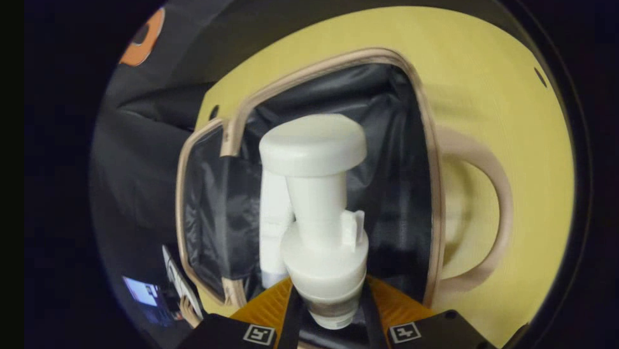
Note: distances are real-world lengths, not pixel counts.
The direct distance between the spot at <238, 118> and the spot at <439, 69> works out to 12.2 inches.
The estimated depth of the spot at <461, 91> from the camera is 8.7 inches.
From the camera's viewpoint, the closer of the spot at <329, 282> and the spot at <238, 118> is the spot at <329, 282>.
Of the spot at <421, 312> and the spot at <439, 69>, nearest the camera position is the spot at <421, 312>.
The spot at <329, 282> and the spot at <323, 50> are 14.4 inches apart.
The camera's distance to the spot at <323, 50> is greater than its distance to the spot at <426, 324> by 9.5 inches.
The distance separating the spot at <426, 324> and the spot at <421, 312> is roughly 0.7 inches.
